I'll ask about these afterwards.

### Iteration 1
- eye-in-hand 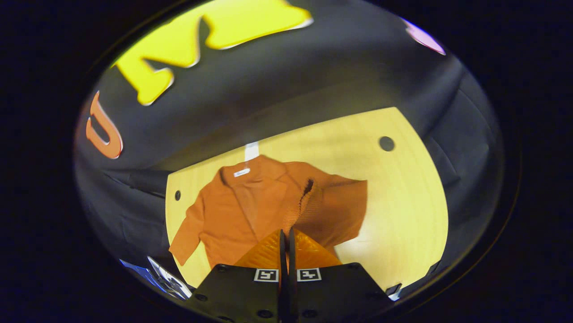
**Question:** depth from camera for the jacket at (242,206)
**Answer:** Approx. 39.4 centimetres.


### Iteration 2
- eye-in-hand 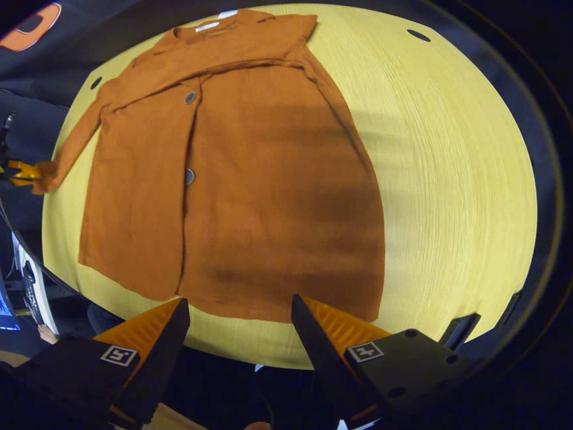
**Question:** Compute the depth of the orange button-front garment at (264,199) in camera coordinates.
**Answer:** Approx. 21.7 centimetres.

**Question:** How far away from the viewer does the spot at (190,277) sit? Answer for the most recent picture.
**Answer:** Approx. 22.1 centimetres.

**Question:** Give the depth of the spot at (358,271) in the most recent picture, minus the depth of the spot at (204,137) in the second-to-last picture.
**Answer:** -16.1 centimetres.

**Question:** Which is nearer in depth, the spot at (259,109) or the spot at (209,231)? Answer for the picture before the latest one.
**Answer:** The spot at (259,109).

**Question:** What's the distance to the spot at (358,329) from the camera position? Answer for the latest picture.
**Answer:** Approx. 9.8 centimetres.

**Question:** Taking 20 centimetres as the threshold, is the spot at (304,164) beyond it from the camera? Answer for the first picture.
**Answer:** Yes.

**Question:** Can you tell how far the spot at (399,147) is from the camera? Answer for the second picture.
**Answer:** Approx. 20.6 centimetres.

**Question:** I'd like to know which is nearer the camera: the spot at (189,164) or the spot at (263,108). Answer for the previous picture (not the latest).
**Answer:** The spot at (263,108).

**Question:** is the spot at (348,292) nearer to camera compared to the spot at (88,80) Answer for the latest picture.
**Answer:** Yes.

